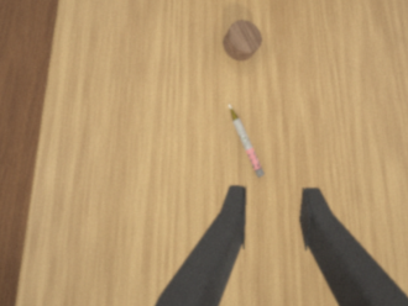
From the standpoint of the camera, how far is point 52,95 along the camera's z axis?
31.6cm

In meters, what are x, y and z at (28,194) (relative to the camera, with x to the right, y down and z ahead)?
(-0.448, 0.099, 0.898)

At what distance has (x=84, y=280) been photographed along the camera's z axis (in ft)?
1.004

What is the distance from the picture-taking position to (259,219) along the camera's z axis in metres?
0.348

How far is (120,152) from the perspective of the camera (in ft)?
1.063

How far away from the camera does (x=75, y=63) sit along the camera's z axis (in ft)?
1.063

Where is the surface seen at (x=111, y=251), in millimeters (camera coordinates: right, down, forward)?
(-82, 89, 313)

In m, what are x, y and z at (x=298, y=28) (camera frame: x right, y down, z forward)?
(0.136, -0.178, 0.392)

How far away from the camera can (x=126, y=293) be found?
31.2 centimetres

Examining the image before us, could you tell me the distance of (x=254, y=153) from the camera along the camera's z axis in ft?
1.134

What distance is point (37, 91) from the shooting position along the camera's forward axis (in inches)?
36.50

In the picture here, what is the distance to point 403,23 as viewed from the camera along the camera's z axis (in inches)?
17.47
